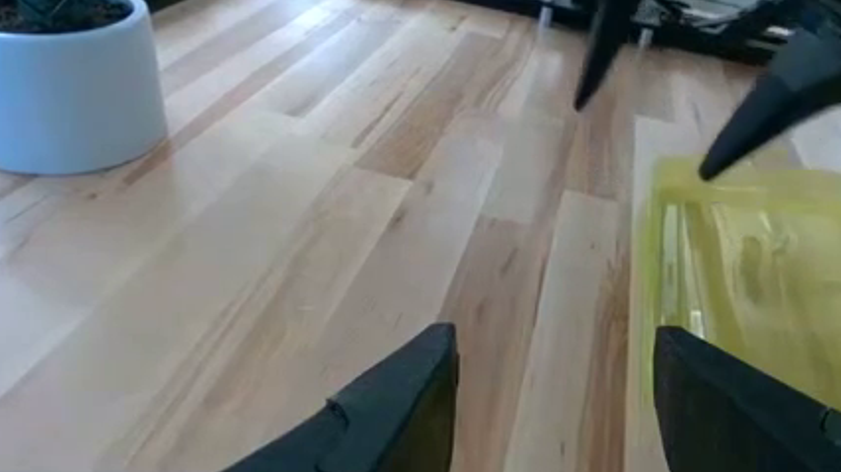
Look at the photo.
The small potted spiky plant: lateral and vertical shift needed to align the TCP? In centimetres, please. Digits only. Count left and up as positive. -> (+23.2, +4.8)
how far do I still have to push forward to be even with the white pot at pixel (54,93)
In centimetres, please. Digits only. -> 21.5
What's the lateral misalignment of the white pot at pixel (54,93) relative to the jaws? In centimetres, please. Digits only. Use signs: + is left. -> +23.0
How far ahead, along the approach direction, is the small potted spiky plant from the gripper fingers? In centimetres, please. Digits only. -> 21.5
